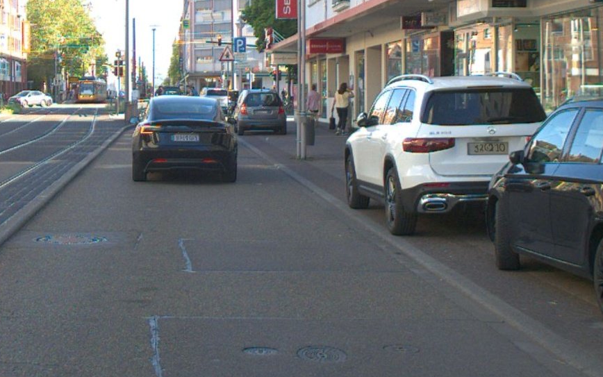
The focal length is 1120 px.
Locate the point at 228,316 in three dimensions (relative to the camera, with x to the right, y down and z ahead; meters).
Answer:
(-0.51, 0.84, 7.78)

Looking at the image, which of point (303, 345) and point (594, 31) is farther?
point (594, 31)

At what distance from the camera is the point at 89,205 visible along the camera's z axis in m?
14.9

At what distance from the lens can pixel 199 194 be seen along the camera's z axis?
16842 mm

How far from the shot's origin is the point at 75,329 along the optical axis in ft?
23.8

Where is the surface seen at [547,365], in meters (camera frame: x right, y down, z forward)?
(1.40, 0.96, 6.70)

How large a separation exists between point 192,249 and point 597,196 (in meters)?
4.69

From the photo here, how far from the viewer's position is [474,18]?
21.2 meters

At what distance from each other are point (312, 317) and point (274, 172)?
14051 mm

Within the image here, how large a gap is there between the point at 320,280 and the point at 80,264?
216 cm

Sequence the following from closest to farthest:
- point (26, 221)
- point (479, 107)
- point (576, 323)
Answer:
point (576, 323), point (479, 107), point (26, 221)

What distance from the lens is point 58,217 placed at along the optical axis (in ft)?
44.1

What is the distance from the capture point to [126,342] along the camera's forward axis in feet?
22.8

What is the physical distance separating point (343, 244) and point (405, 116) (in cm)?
193

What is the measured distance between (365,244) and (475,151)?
57.7 inches

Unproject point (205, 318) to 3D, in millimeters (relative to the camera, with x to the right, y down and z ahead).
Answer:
(-654, 843, 7729)

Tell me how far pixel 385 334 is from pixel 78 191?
10339 millimetres

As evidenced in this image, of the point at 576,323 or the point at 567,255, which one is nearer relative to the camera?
the point at 576,323

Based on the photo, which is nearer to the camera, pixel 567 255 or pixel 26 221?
pixel 567 255

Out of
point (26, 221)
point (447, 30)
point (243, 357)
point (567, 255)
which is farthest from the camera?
point (447, 30)

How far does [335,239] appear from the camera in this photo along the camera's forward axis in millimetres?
11953

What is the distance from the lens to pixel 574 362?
22.3 feet

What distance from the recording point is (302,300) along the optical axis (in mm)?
8384
